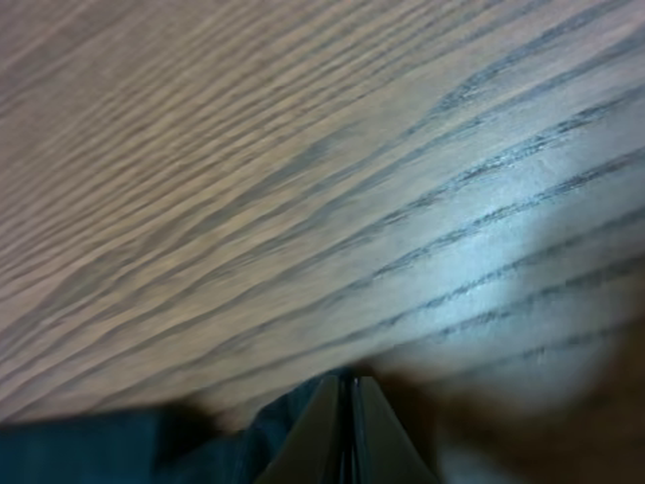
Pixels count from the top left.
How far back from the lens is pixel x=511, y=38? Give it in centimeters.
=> approx. 9.5 centimeters
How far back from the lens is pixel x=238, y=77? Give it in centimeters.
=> approx. 13.4 centimeters
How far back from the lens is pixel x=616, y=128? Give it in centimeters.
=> approx. 8.5 centimeters
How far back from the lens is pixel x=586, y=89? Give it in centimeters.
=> approx. 8.8 centimeters
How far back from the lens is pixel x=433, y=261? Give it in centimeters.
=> approx. 10.2 centimeters
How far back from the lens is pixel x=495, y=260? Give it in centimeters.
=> approx. 9.5 centimeters
